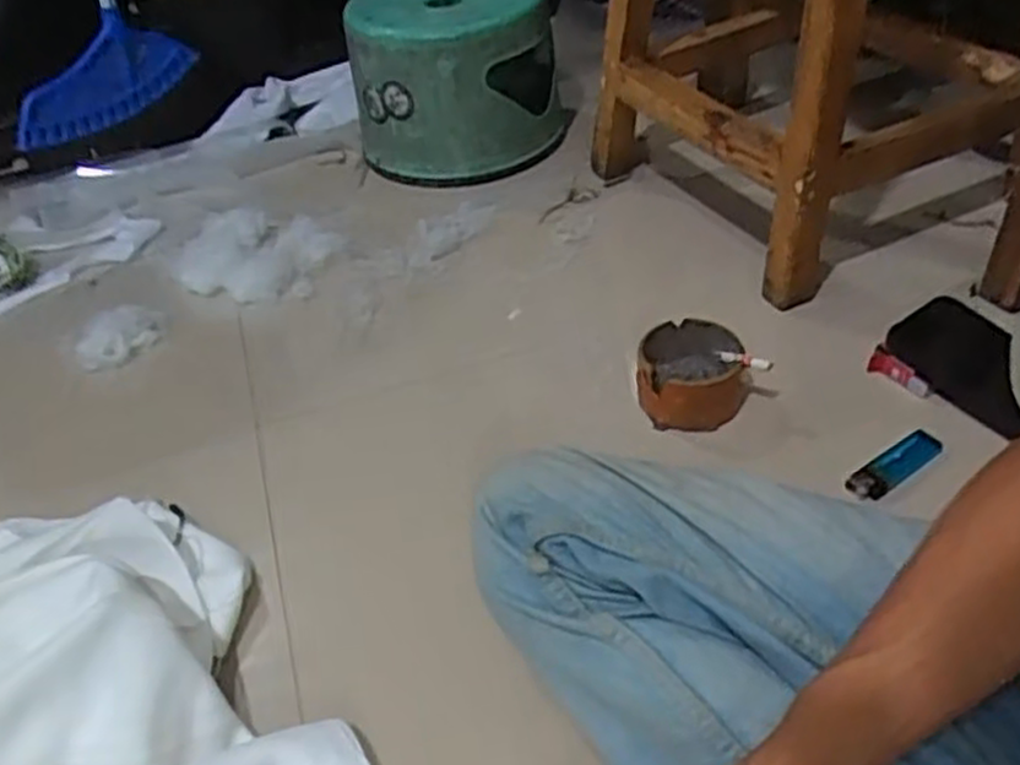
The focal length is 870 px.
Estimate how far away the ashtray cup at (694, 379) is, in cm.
68.2
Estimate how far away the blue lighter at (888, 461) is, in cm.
62.2
